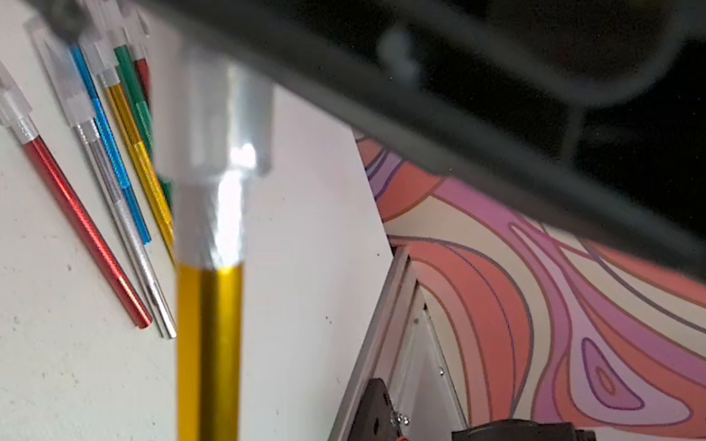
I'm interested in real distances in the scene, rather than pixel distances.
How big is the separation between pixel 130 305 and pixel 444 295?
0.50 m

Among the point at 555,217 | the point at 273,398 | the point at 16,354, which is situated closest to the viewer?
the point at 555,217

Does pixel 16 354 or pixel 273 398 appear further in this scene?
pixel 273 398

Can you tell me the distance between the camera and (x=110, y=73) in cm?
26.4

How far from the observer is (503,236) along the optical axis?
2.210ft

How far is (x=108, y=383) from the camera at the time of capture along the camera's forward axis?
23.4cm

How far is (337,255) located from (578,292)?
0.958 ft

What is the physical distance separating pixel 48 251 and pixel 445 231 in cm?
51.2

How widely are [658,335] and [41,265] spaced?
625 mm

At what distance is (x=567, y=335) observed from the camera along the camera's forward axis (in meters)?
0.70

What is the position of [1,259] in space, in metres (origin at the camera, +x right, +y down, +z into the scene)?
(-0.125, 0.013, 0.195)

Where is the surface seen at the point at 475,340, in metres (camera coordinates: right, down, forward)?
(0.125, 0.125, 0.731)

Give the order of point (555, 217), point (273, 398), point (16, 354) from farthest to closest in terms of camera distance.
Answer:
point (273, 398), point (16, 354), point (555, 217)

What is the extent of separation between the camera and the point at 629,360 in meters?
0.70

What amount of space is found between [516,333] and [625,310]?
101 millimetres

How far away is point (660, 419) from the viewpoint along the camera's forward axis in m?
0.72

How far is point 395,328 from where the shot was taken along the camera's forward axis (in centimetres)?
60.4

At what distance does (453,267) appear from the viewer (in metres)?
0.70

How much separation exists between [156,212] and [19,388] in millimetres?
111

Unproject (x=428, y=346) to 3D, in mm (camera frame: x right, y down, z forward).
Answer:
(74, 128, 699)

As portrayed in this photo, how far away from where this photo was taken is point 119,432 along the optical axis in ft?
0.77

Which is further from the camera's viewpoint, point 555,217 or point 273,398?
point 273,398
